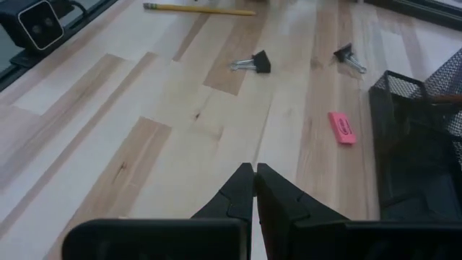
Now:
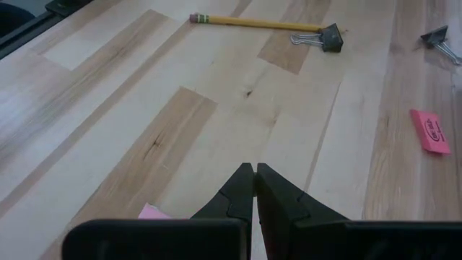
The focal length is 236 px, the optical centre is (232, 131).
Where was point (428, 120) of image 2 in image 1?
[340, 119]
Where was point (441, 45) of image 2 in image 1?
[349, 58]
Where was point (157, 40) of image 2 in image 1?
[115, 80]
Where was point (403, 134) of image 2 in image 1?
[323, 133]
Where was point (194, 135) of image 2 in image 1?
[155, 156]
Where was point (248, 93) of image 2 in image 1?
[197, 116]
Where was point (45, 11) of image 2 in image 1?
[9, 65]
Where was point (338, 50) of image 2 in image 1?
[269, 71]
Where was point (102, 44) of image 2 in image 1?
[66, 89]
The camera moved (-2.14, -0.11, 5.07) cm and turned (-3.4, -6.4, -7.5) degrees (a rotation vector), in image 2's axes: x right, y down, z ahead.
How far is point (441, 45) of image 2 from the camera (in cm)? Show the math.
In image 1: (349, 58)
Lens distortion: small
Corrected for the turn = (349, 58) rotated by (3.4, 6.4, 7.5) degrees = (397, 56)
Disparity in x = 397 - 441 = -44 px
Pixels from centre = 397 - 232 = 165 px
Depth = (focal length * move right - pixels from centre * move ahead) / disparity = (236 * (-2.14) - 165 * 5.07) / (-44) = (-505.04 - 836.55) / (-44) = -1341.59 / (-44) = 30.5 cm
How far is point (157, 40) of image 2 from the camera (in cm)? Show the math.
In image 1: (115, 80)
Lens distortion: small
Corrected for the turn = (115, 80) rotated by (3.4, 6.4, 7.5) degrees = (153, 55)
Disparity in y = 55 - 40 = 15 px
Pixels from centre = 55 - 131 = -76 px
Depth = (focal length * move down - pixels from centre * move ahead) / disparity = (236 * (-0.11) - (-76) * 5.07) / 15 = (-25.96 - (-385.32)) / 15 = 359.36 / 15 = 24.0 cm
